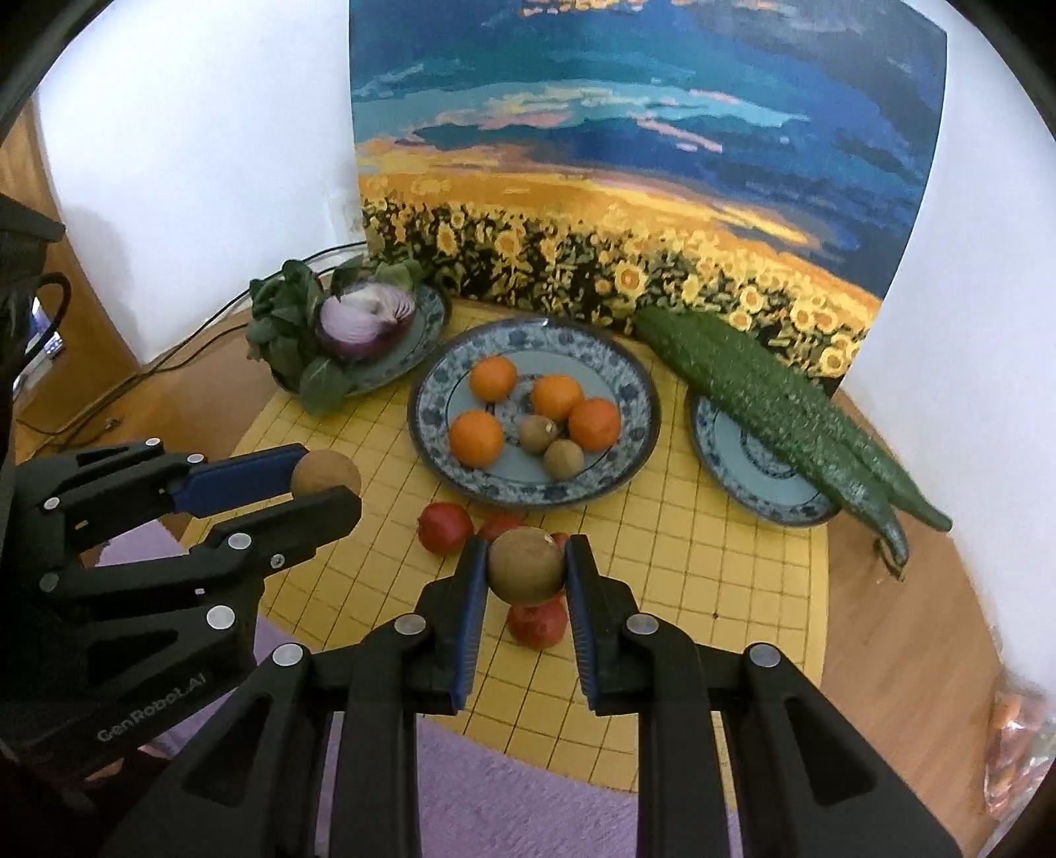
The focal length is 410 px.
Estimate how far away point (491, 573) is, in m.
0.11
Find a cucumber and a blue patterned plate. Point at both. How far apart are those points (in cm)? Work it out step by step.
Cucumber: at (793, 433), depth ≈ 22.8 cm
Blue patterned plate: at (544, 346), depth ≈ 32.7 cm
Gap in the image plane ≈ 17.8 cm
Depth gap = 32.7 − 22.8 = 9.9 cm
Straight-line distance = √(gap in the image plane² + depth gap²) = √(17.8² + 9.9²) = 20.4 cm
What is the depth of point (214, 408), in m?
0.31
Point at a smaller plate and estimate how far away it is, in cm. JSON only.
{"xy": [746, 468], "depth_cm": 26.2}
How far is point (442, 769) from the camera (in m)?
0.15
